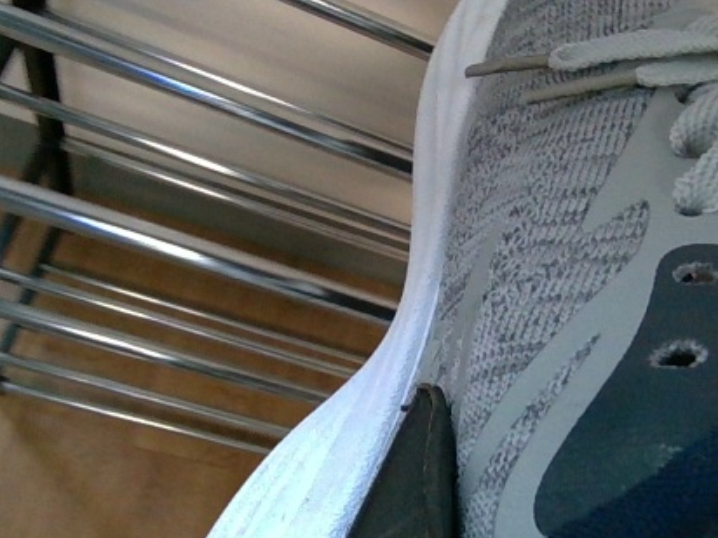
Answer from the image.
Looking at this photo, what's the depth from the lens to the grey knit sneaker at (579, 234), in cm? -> In this image, the depth of the grey knit sneaker at (579, 234) is roughly 8.9 centimetres.
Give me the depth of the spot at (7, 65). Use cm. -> The range from the camera to the spot at (7, 65) is 41.8 centimetres.
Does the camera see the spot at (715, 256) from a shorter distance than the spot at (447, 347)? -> yes
